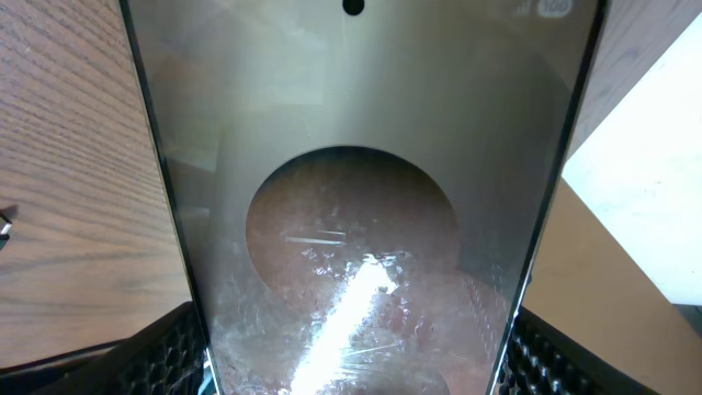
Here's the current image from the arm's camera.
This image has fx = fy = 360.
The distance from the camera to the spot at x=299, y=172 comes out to 3.0 in.
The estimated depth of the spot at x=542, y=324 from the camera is 3.2 in.
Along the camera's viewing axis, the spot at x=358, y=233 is 3.2 in out.
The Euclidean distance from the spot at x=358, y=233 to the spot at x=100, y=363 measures 2.1 in.
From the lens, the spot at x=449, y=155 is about 2.8 in away.
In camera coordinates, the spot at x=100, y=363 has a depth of 2.5 in.
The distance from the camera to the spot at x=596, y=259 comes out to 31.4 in.
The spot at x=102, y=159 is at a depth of 5.9 in.
